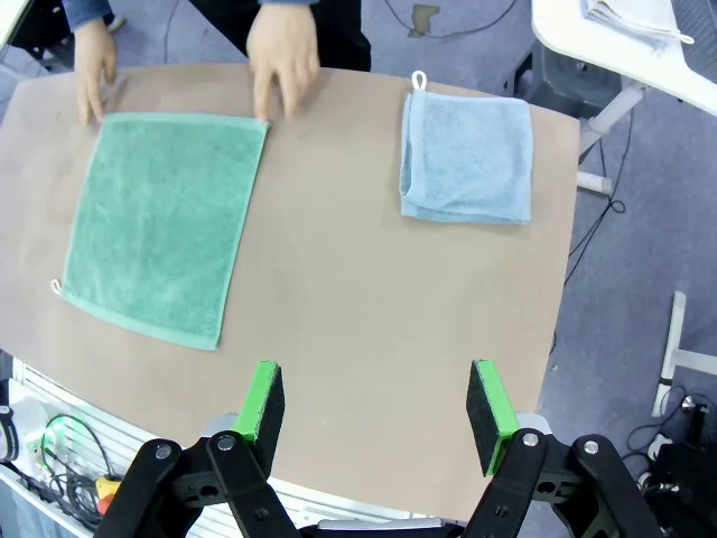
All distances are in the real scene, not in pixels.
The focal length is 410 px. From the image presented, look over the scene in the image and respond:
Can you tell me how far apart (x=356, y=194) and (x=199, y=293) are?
0.861 ft

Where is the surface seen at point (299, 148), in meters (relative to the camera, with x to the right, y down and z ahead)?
(-0.085, -0.183, 0.548)

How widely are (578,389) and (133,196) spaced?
58.44 inches

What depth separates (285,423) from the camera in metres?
0.533

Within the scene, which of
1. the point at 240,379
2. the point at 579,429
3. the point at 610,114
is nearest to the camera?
the point at 240,379

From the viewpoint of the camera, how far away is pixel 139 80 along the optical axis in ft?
1.939

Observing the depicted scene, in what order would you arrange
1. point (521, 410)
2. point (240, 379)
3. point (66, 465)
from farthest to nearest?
point (66, 465) → point (240, 379) → point (521, 410)

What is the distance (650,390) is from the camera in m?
1.273

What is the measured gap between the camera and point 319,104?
54.9 centimetres

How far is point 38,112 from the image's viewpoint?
623 millimetres

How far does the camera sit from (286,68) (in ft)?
1.586

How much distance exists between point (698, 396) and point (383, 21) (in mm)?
2066

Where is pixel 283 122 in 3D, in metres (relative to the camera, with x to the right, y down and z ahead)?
(-0.111, -0.225, 0.553)

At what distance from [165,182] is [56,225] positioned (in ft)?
0.861

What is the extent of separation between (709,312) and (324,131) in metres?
1.707

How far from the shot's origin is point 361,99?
0.543 m

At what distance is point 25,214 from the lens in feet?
2.001

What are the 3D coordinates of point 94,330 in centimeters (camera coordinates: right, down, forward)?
(-44.4, 8.6, 57.5)

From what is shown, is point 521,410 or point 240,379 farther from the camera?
point 240,379

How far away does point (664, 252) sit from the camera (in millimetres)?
1290

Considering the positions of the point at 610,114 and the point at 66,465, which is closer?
the point at 66,465

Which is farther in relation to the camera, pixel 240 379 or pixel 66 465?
pixel 66 465

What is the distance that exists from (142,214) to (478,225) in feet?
1.643
